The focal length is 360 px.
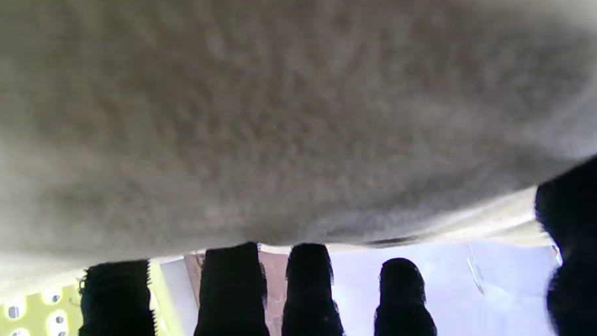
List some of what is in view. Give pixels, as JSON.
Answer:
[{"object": "pillowcase", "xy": [272, 100]}]

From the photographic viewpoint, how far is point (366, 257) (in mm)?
665

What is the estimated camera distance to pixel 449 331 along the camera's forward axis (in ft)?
2.267

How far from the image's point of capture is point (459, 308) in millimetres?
725

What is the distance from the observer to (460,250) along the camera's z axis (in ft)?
2.583
